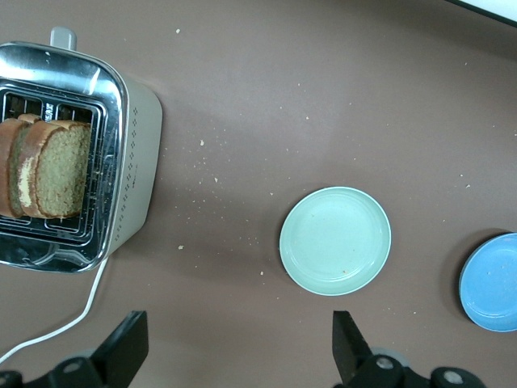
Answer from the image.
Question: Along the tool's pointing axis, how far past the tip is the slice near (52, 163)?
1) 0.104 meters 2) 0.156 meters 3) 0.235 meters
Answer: 2

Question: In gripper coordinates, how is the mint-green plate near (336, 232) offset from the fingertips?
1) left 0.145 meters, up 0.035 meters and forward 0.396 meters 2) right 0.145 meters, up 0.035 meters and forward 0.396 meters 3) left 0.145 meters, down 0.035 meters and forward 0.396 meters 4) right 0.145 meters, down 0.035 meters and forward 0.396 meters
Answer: 4

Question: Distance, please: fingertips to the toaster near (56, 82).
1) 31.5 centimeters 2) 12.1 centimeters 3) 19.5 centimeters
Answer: 1

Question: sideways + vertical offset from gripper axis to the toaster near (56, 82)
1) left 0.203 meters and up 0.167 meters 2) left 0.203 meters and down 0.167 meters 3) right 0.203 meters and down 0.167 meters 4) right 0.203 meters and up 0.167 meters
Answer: 1

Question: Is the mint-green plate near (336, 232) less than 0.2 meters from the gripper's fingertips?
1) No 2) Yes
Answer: 1

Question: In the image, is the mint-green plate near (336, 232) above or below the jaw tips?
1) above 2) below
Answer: 1

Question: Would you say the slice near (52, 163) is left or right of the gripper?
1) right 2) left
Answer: 2

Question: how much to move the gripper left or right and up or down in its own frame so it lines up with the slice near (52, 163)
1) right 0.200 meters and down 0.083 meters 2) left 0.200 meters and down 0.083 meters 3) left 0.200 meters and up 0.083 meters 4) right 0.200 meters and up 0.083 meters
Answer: 3

